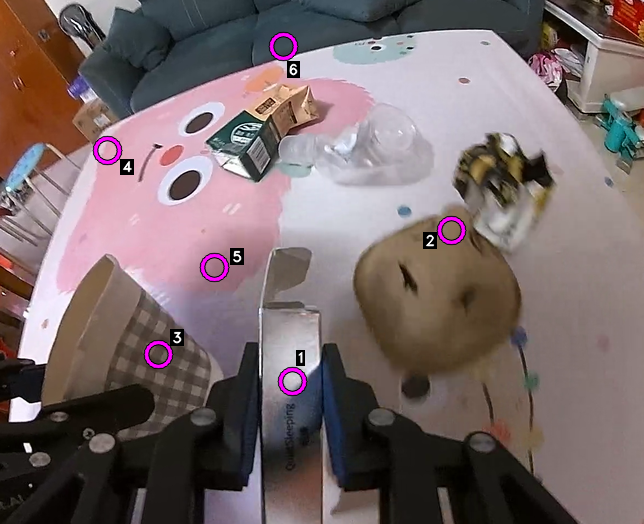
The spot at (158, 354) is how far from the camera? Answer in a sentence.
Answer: Measured from the camera, the spot at (158, 354) is 134mm away.
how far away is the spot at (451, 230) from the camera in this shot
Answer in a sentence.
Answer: Relative to the camera, the spot at (451, 230) sits at a depth of 181mm.
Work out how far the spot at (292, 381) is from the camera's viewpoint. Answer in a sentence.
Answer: Relative to the camera, the spot at (292, 381) sits at a depth of 102mm.
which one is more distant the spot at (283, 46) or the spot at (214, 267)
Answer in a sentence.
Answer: Between the spot at (214, 267) and the spot at (283, 46), the one that lies farther from the camera is the spot at (283, 46).
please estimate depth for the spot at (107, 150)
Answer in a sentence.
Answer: Seen from the camera, the spot at (107, 150) lies at a depth of 421mm.
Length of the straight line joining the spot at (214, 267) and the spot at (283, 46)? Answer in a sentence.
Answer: The straight-line distance between the spot at (214, 267) and the spot at (283, 46) is 1132mm.
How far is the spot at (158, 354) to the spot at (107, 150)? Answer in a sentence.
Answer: Measured in 3D, the distance from the spot at (158, 354) to the spot at (107, 150) is 440mm.
